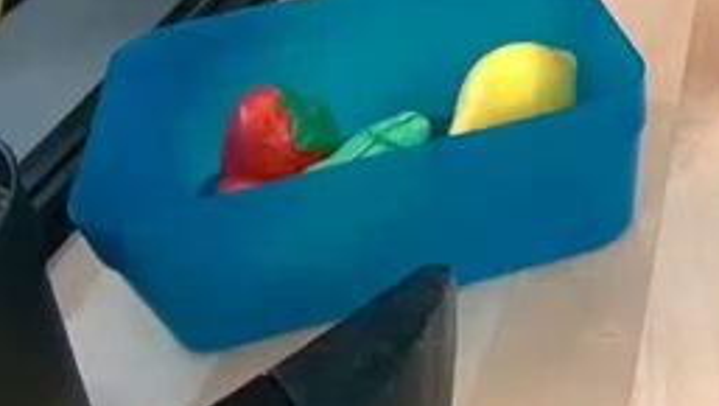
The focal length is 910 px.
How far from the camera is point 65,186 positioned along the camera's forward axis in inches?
15.86

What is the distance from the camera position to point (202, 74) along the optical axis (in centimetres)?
37.7

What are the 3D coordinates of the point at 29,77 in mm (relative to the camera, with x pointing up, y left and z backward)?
(328, 825, -2507)

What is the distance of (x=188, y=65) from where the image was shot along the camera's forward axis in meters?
0.374

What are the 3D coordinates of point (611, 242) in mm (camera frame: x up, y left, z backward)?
(-14, -89, -311)

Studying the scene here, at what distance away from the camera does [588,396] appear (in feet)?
0.880

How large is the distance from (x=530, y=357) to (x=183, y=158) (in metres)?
0.172

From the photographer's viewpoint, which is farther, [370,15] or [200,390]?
[370,15]

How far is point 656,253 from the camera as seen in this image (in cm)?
30.4

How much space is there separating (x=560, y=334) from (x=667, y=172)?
0.088 metres

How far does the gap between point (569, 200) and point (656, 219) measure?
4.6 cm

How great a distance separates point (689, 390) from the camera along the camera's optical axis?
0.847 ft

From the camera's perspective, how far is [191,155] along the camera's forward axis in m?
0.387

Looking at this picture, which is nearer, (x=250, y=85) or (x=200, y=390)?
(x=200, y=390)

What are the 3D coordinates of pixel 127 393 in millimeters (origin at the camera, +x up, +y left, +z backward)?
(-62, 74, -323)

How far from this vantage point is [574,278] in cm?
30.6

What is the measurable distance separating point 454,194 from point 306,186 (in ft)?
0.149

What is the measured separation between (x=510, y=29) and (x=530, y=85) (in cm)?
6.1

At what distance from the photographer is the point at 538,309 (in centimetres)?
30.0

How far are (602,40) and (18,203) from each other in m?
0.194
